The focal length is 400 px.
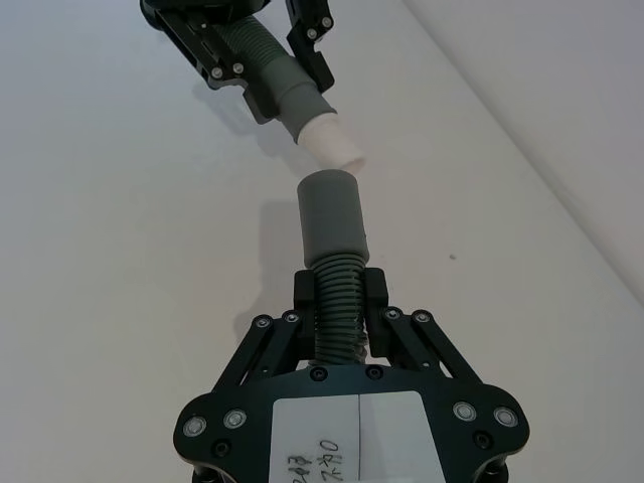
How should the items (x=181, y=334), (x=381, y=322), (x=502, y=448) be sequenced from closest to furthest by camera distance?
(x=502, y=448), (x=381, y=322), (x=181, y=334)

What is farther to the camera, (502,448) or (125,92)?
(125,92)

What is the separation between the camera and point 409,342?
13.9 cm

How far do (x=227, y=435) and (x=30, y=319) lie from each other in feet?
0.87

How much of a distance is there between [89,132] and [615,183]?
56.8 centimetres

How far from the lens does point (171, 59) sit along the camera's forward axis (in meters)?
0.41

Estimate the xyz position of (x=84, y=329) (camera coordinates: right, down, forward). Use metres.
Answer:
(-0.175, 0.065, 0.292)

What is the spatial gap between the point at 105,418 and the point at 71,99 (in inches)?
11.72

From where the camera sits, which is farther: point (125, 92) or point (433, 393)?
point (125, 92)

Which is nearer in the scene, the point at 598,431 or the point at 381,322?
the point at 381,322

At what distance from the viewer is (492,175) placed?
44.1 centimetres

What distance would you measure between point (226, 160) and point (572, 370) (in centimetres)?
36.8

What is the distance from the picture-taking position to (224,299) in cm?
30.9

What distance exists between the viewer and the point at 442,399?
0.11m

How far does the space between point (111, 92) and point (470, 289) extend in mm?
399

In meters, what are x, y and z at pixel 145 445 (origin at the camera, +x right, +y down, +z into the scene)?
(-0.117, 0.136, 0.263)

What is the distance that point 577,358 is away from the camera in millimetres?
361

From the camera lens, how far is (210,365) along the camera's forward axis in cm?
28.7

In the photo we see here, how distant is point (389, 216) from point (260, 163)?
13.9 cm

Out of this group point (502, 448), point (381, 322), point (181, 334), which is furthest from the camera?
point (181, 334)

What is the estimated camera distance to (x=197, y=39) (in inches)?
7.39

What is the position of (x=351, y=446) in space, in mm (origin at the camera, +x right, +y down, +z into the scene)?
(8, 54, 104)

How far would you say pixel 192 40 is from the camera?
187 mm
